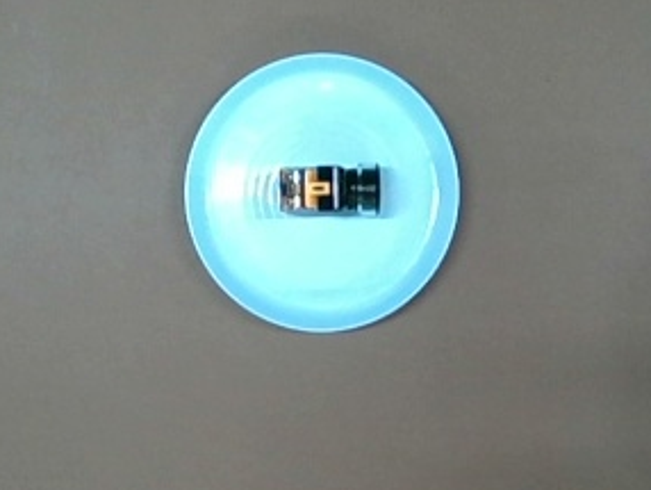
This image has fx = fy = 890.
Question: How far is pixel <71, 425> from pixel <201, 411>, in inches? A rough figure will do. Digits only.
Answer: 4

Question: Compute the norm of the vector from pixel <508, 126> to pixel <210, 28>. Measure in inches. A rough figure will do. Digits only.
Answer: 8

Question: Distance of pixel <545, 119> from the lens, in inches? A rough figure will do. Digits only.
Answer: 24

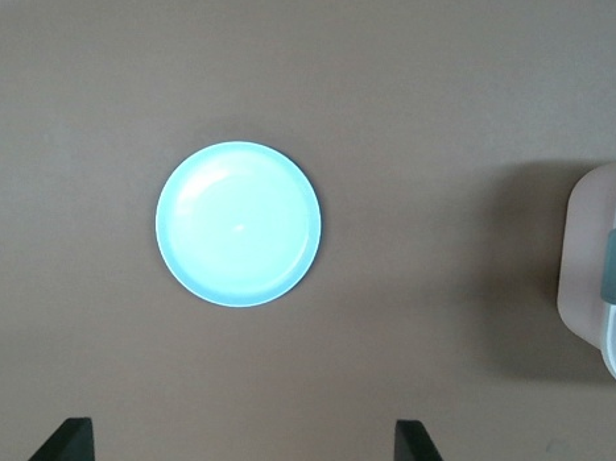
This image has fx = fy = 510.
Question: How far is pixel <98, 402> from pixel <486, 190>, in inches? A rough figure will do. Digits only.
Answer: 21

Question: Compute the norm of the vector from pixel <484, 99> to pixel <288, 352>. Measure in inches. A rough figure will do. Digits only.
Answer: 14

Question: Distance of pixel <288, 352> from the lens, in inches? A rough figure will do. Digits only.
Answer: 24

